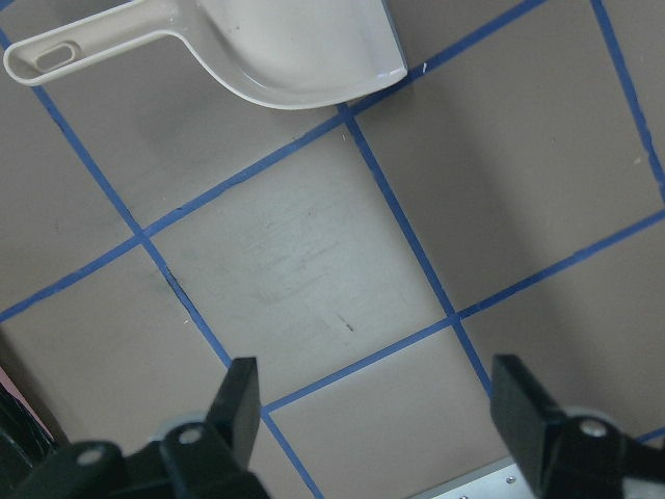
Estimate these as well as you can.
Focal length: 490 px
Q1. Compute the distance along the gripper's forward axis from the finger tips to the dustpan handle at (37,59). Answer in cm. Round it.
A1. 24

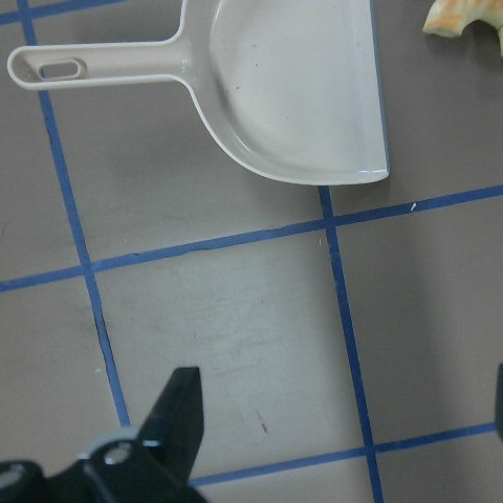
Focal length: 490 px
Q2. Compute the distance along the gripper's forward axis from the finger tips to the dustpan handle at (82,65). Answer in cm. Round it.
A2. 24

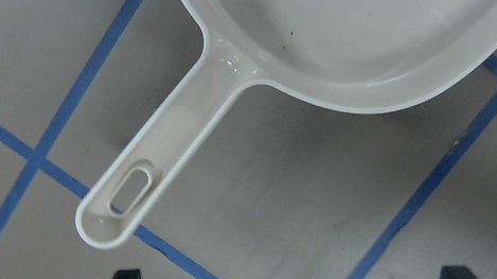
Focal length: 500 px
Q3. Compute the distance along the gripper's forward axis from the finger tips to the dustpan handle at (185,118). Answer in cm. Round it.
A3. 12

